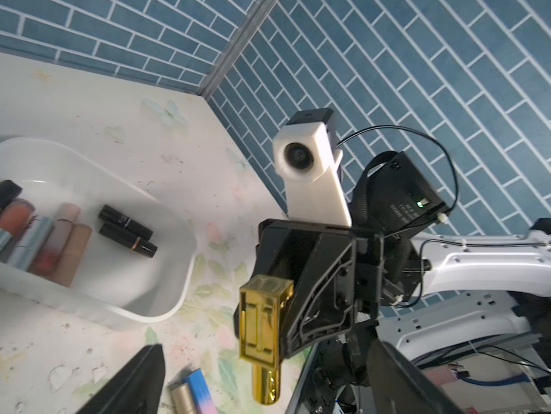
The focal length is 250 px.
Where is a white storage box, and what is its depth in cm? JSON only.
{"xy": [128, 289], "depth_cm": 34.2}
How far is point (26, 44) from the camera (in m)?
0.436
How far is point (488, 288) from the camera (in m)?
0.307
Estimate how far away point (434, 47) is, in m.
0.555
